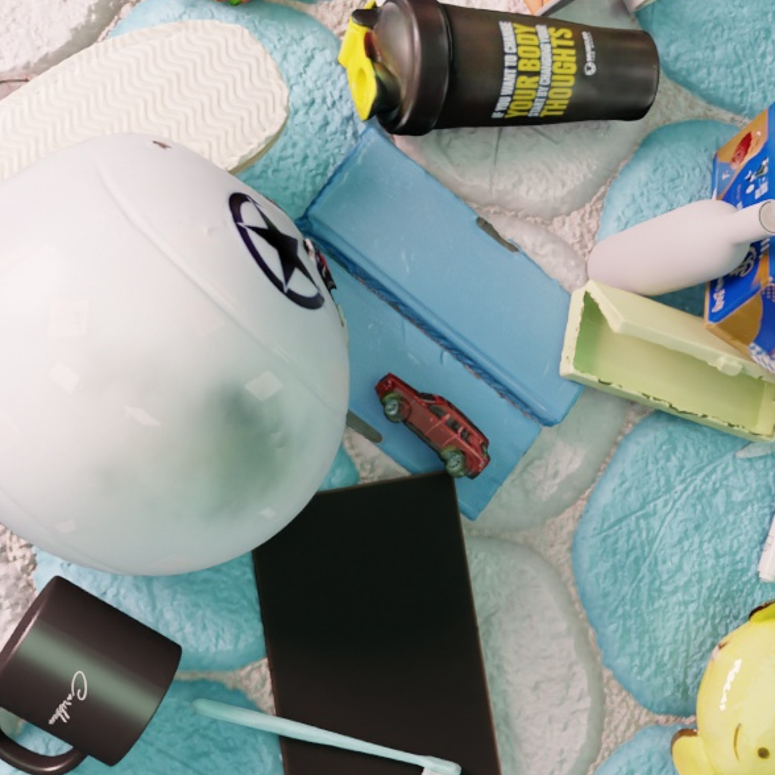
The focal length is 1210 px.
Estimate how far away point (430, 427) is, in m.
0.779
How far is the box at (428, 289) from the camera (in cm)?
82.7
